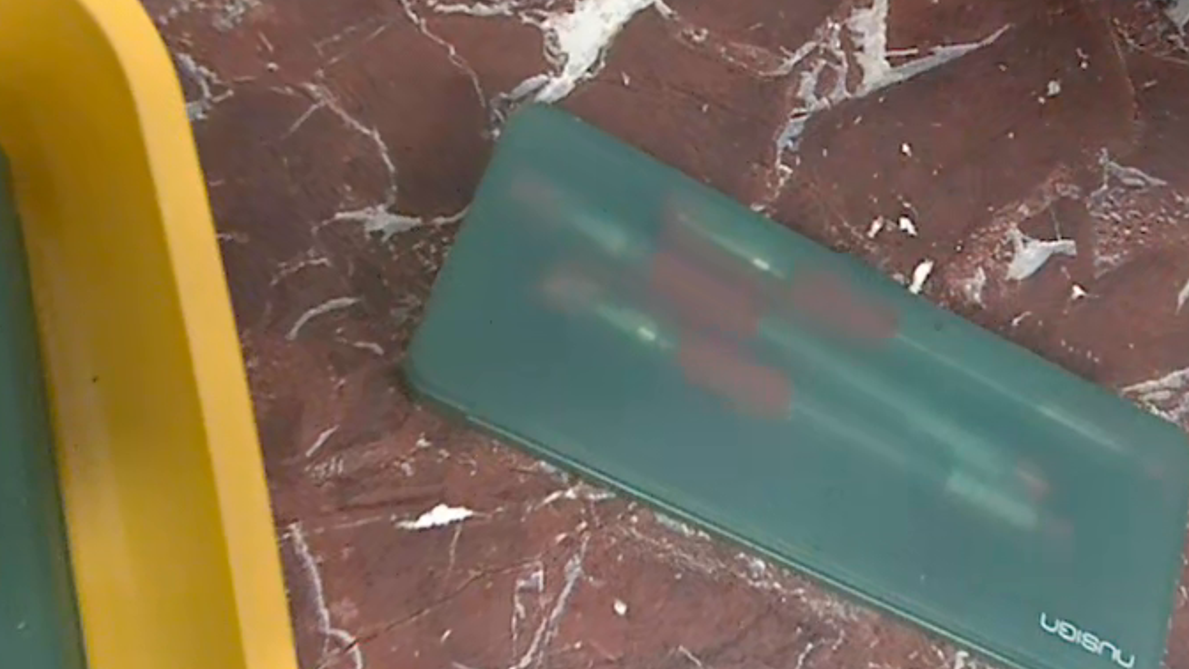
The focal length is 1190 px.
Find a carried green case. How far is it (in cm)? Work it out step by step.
Position in the image: (687, 353)
Opposite edges: (459, 238), (1175, 586)
Apparent size = sqrt((1175 - 459)**2 + (586 - 238)**2) = 796 px
Actual size ~ 19.7 cm
Distance = focal length * actual size / apparent size = 1190 * 19.7 / 796 = 29.5 cm
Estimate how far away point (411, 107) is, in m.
0.300
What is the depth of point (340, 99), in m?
0.295
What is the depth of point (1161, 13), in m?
0.385
